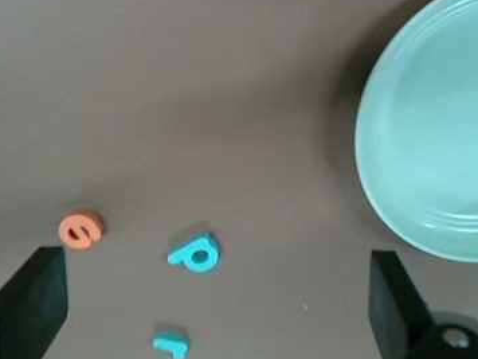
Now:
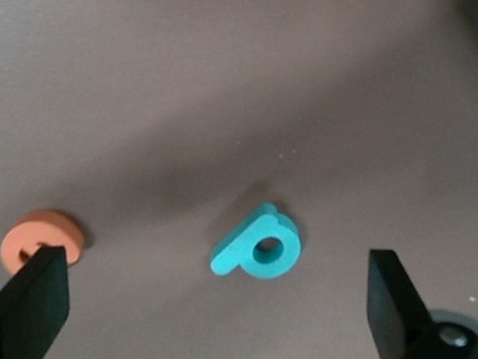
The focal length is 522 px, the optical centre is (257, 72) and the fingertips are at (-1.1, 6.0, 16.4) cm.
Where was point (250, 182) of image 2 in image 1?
[199, 219]
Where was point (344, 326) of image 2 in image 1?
[231, 306]
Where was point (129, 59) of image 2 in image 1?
[151, 143]
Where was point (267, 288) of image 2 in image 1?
[194, 277]
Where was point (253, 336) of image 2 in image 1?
[179, 301]
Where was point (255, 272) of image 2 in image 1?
[190, 266]
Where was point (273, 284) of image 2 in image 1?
[198, 275]
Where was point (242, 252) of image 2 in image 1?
[186, 254]
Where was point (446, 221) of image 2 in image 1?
[299, 262]
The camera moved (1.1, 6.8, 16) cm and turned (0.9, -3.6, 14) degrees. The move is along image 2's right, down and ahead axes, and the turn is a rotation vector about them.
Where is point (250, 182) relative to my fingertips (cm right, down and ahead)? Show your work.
Same point in image 1: (199, 219)
Lens distortion: small
With the camera's turn undone = (199, 219) rotated by (-0.9, 3.6, -14) degrees = (270, 233)
Disparity in y = 233 − 182 = 51 px
Pixels from centre = 233 − 72 = 161 px
Depth = (focal length × move down − pixels from centre × move ahead) / disparity = (522 × 6.8 − 161 × 16) / 51 = (3549.6 − 2576) / 51 = 973.6 / 51 = 19.1 cm
Right of the camera = (x − centre x) × depth / focal length = (250 − 257) × 19.1 / 522 = -0.3 cm
Down from the camera = (y − centre y) × depth / focal length = (182 − 72) × 19.1 / 522 = 4.0 cm
From the fingertips = (right, down, depth) − fingertips = (-0.3, 4.0, 19.1) − (-1.1, 6.0, 16.4) = (0.8, -2.0, 2.7) cm
Between the fingers? no
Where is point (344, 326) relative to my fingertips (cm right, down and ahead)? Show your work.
Same point in image 1: (231, 306)
Lens distortion: small
With the camera's turn undone = (231, 306) rotated by (-0.9, 3.6, -14) degrees = (322, 312)
Disparity in x = 322 − 344 = -22 px
Pixels from centre = 322 − 257 = 65 px
Depth = (focal length × move right − pixels from centre × move ahead) / disparity = (522 × 1.1 − 65 × 16) / (-22) = (574.2 − 1040) / (-22) = -465.8 / (-22) = 21.2 cm
Right of the camera = (x − centre x) × depth / focal length = (344 − 257) × 21.2 / 522 = 3.5 cm
Down from the camera = (y − centre y) × depth / focal length = (326 − 72) × 21.2 / 522 = 10.3 cm
From the fingertips = (right, down, depth) − fingertips = (3.5, 10.3, 21.2) − (-1.1, 6.0, 16.4) = (4.6, 4.3, 4.8) cm
Between the fingers? no
